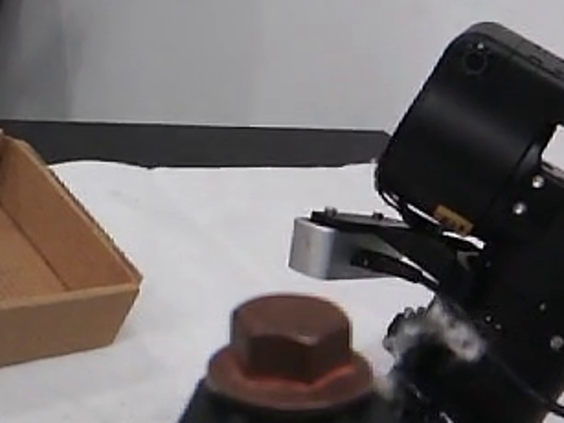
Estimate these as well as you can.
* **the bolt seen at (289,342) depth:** 9.8 centimetres
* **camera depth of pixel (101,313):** 45.2 centimetres
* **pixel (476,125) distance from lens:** 35.3 centimetres
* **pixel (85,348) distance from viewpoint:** 46.3 centimetres
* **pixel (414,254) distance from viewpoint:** 37.8 centimetres
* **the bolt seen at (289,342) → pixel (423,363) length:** 27.4 centimetres
